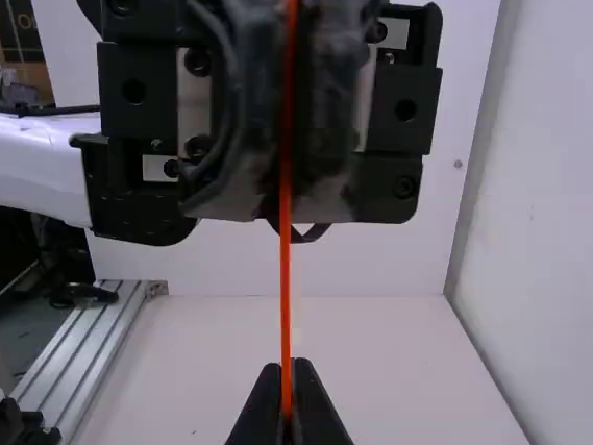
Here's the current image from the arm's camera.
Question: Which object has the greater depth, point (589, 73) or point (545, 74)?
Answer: Point (545, 74).

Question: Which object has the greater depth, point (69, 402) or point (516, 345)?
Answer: Point (516, 345).

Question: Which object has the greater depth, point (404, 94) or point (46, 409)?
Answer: Point (46, 409).

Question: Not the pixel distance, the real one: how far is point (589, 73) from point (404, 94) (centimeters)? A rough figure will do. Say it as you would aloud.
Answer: Fifty-six centimetres.

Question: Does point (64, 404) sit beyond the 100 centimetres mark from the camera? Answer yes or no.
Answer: No.

